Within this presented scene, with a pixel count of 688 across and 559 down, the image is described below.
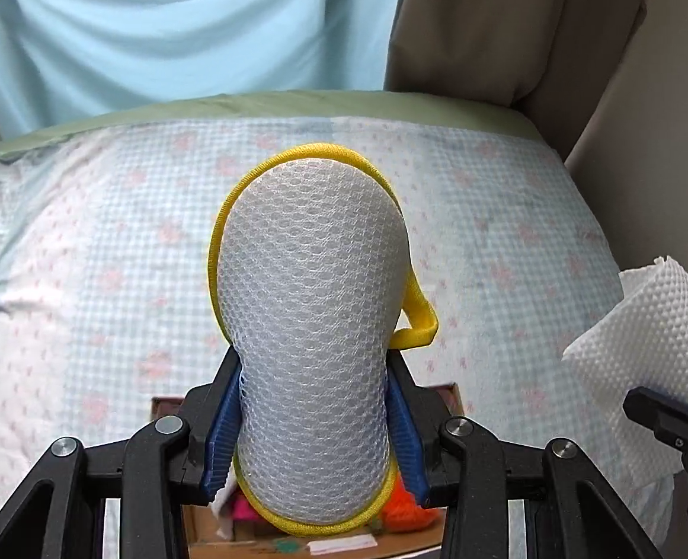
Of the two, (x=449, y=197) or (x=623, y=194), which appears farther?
(x=623, y=194)

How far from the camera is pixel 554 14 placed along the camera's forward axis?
54.6cm

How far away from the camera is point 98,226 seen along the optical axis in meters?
0.506

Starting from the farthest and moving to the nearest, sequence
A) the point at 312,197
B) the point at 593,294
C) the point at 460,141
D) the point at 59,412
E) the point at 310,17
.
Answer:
the point at 310,17
the point at 460,141
the point at 593,294
the point at 59,412
the point at 312,197

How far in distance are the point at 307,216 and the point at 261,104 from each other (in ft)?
2.315

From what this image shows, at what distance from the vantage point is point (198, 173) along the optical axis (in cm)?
57.7

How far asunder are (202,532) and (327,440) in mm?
382

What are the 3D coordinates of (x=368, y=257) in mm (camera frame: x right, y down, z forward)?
(7, -6, 98)

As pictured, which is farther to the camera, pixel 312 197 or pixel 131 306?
pixel 131 306

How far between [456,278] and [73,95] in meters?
1.133

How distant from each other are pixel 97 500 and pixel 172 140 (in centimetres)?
68.7

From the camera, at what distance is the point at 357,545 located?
11.37 inches

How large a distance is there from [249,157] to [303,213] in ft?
1.846

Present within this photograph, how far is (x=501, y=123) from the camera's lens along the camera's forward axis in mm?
752

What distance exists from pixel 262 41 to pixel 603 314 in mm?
989

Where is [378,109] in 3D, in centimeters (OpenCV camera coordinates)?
(7.6, -35.2, 70.4)

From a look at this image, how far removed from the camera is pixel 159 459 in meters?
0.062

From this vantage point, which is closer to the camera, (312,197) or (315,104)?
(312,197)

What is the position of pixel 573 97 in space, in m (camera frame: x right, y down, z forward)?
(0.604, -0.455, 0.718)

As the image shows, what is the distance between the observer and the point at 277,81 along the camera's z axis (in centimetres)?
90.9

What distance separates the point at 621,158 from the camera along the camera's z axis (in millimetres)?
678

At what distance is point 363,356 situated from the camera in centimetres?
9.2

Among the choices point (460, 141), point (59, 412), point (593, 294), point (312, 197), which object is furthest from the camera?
point (460, 141)
